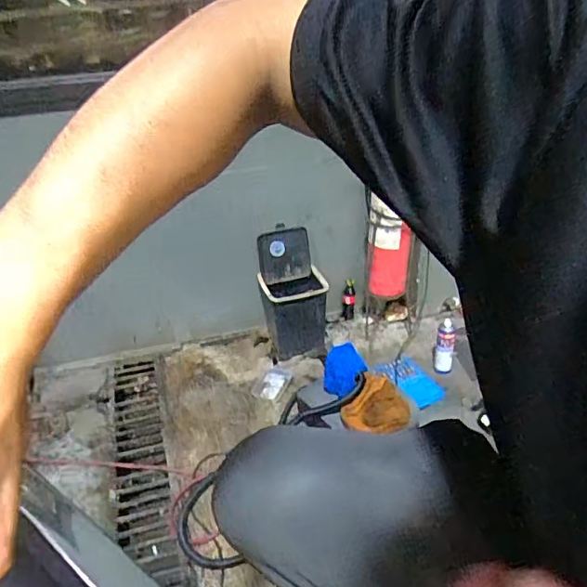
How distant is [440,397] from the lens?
1.78 metres

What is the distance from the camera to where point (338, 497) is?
1.383 ft

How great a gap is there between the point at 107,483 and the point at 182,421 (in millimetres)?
307

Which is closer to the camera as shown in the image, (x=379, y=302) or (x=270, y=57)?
(x=270, y=57)

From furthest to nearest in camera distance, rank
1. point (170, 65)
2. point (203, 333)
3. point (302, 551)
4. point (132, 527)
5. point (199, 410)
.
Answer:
1. point (203, 333)
2. point (199, 410)
3. point (132, 527)
4. point (302, 551)
5. point (170, 65)

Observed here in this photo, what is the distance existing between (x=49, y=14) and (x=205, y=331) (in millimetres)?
1212

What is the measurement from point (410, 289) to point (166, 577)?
4.229 ft

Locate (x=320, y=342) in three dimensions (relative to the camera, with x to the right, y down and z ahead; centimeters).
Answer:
(11.1, 19.7, 210.5)

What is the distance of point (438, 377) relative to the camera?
184.8 cm

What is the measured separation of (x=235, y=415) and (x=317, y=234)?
0.73m

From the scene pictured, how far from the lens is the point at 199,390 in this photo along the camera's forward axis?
74.59 inches

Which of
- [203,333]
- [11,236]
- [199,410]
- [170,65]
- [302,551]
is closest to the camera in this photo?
[11,236]

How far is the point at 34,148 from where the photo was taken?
5.174ft

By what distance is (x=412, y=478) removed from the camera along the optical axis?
41.2 centimetres

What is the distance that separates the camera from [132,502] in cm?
154.2

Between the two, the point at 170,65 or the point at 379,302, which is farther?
the point at 379,302

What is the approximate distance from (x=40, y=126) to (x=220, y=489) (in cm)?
146.7

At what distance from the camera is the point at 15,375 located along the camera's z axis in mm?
237

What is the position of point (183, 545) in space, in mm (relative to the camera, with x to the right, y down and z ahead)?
(-299, 685, 1417)

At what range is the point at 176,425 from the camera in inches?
69.82

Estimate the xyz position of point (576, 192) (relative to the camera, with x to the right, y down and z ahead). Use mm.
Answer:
(118, -42, 217)

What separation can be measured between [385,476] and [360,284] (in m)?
1.75
